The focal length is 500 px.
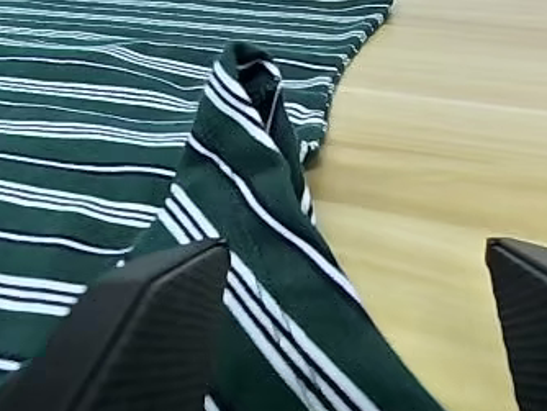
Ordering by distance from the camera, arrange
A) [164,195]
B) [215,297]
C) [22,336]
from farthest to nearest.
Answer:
[164,195] > [22,336] > [215,297]

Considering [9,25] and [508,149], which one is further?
[9,25]

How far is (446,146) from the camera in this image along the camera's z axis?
7.17 inches

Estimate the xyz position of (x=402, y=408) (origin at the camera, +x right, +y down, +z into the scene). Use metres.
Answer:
(0.027, 0.042, 0.101)

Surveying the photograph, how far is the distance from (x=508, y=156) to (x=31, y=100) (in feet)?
0.680

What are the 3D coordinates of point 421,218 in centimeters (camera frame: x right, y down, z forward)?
(4.7, 0.4, 15.1)

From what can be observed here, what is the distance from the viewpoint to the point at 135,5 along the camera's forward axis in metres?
0.357

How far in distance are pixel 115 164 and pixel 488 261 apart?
13.8cm

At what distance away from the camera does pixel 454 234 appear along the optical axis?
14.4 centimetres

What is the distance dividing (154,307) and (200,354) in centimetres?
2.1

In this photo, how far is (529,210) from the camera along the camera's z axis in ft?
0.488

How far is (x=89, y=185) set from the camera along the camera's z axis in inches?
7.23

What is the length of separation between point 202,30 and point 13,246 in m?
0.190

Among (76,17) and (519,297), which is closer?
(519,297)

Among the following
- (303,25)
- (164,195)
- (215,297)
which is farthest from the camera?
(303,25)

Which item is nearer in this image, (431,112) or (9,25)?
(431,112)

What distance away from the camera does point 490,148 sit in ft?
0.584

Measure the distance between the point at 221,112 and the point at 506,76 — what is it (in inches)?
5.57

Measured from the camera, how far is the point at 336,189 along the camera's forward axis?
16.8 cm

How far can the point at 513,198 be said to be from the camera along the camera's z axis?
154mm

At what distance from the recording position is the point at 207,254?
0.096 metres

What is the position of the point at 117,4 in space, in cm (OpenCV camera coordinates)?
(-10.4, -13.7, 36.3)

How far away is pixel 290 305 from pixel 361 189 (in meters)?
0.058
